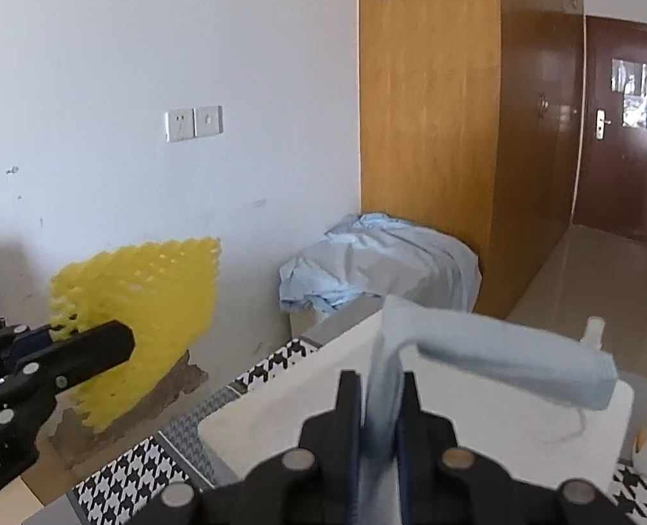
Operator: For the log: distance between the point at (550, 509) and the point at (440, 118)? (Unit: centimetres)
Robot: It comes to 142.0 cm.
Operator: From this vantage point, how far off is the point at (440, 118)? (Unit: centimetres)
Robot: Approximately 130.6 cm.
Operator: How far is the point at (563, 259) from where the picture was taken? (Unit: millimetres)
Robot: About 2481 mm.
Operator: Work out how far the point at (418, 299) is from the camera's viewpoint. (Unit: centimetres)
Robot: The depth is 118.8 cm.
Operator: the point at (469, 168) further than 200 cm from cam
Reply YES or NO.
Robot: NO
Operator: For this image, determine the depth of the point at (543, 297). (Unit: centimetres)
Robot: Depth: 200.9 cm.
